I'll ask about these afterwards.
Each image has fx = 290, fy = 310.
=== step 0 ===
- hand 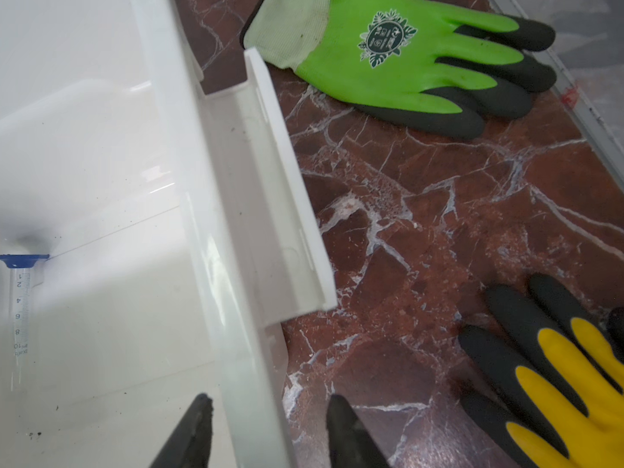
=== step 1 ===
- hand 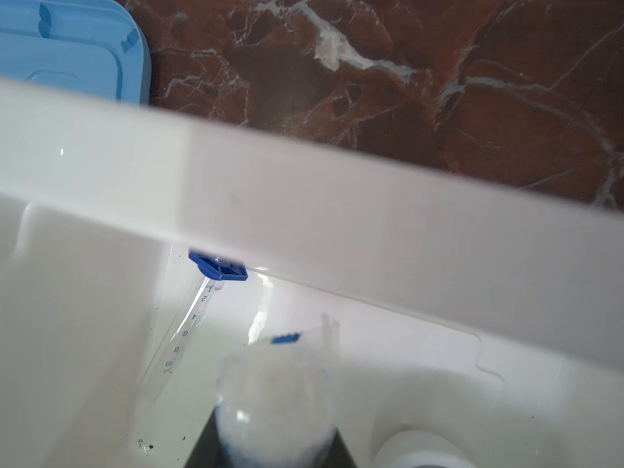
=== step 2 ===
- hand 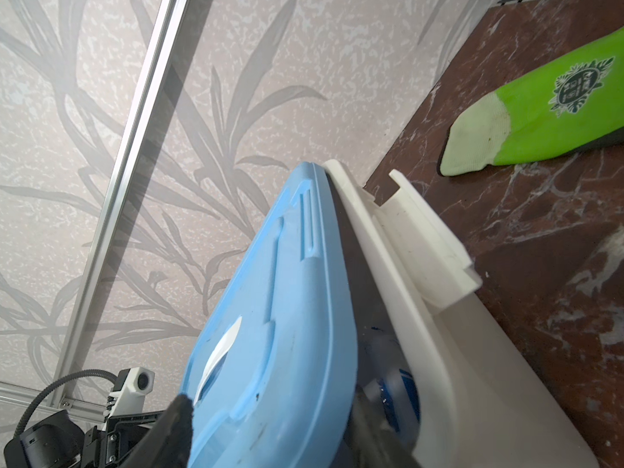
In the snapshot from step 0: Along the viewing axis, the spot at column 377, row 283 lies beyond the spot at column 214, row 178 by 16.1 centimeters.
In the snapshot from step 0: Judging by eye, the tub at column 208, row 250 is 7.9 centimeters from the camera.
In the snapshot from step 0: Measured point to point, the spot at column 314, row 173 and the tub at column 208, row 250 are 19.2 centimeters apart.
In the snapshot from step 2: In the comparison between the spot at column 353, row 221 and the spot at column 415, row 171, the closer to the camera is the spot at column 353, row 221.
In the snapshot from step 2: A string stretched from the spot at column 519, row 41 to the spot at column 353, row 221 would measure 35.3 centimeters.
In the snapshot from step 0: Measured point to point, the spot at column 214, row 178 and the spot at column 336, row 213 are 17.8 centimeters apart.
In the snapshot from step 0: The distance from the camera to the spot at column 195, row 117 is 8.6 centimeters.
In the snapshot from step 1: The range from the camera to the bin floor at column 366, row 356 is 20.3 centimeters.
